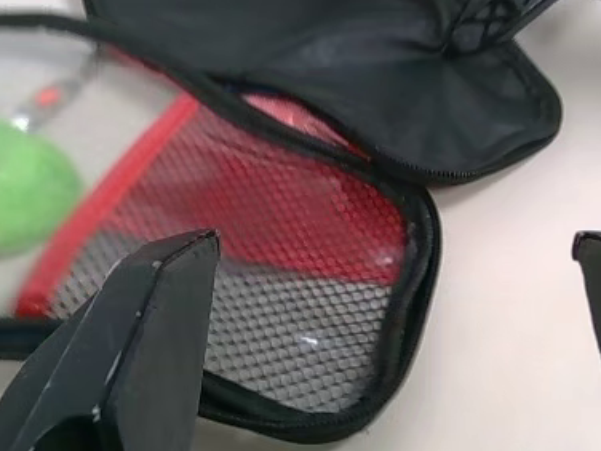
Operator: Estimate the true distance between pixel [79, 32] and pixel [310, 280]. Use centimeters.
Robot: ~18 centimeters.
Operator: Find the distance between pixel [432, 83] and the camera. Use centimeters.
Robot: ~28 centimeters.
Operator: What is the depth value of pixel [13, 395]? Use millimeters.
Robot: ~64 millimeters.
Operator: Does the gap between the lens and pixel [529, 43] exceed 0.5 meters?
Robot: No.
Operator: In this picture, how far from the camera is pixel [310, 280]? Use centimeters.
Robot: ~21 centimeters.
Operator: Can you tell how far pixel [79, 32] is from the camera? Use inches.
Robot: ~12 inches.
